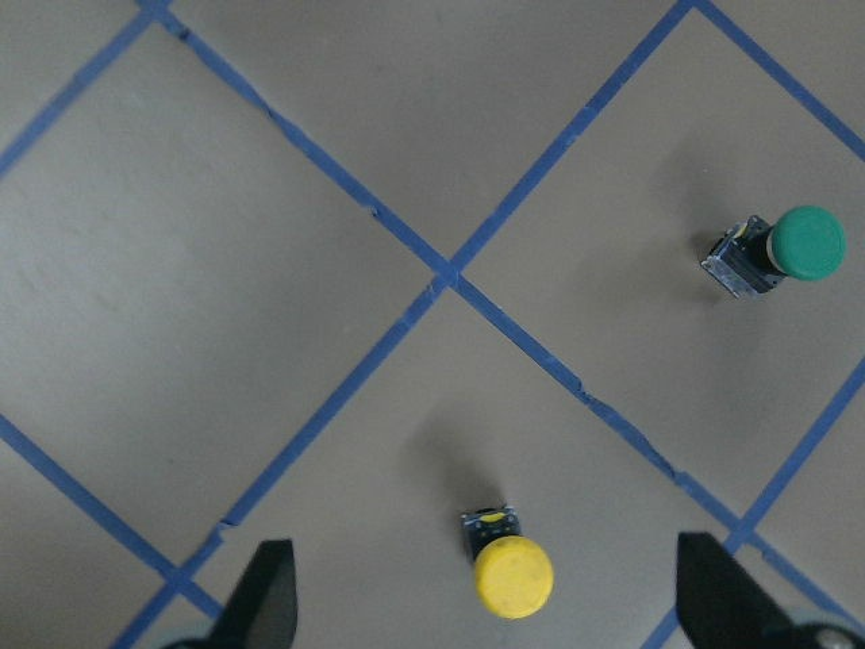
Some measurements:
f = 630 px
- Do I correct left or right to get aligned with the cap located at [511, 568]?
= right
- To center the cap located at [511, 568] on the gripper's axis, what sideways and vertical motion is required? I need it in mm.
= right 24; down 73
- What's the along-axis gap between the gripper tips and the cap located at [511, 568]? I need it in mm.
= 131
